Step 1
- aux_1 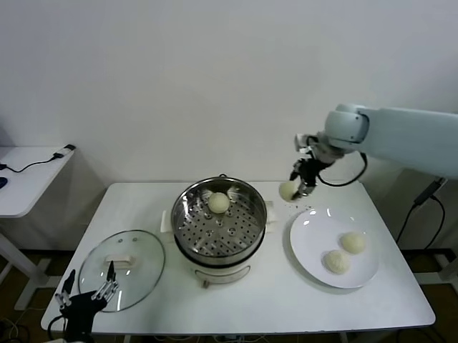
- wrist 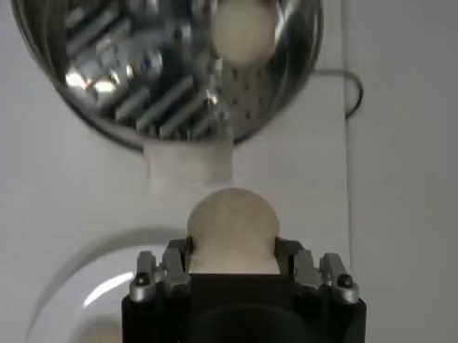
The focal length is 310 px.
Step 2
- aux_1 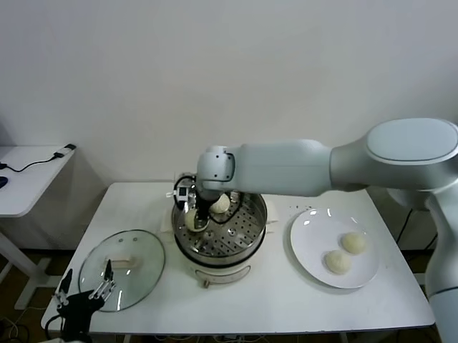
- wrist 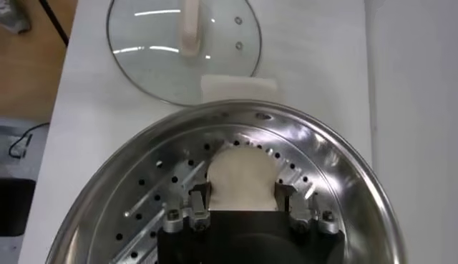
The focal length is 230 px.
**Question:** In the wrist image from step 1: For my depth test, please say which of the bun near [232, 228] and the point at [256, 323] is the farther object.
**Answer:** The bun near [232, 228]

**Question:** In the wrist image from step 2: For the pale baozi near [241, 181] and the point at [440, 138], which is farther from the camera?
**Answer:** The point at [440, 138]

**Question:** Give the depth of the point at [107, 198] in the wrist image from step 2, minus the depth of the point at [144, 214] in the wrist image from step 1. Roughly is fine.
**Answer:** -25 centimeters

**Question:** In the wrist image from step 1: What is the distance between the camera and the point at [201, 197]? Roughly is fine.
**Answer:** Around 50 centimeters

